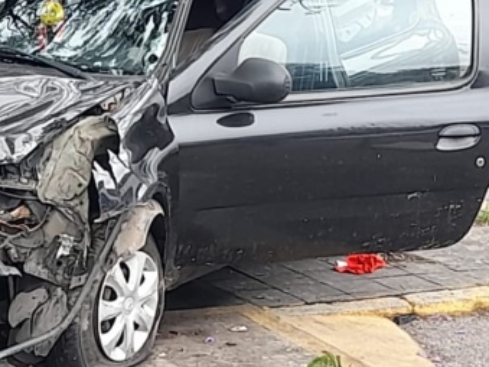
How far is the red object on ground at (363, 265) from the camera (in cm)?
852.3
